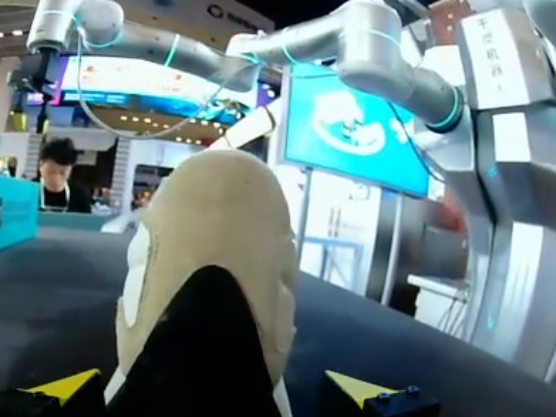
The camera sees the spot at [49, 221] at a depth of 87.9 cm.
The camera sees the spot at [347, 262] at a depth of 288.5 cm.
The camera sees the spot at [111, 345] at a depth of 17.3 cm.
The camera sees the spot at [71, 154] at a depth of 126.4 cm.
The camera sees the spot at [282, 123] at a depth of 165.7 cm.
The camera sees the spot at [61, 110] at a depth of 495.2 cm.
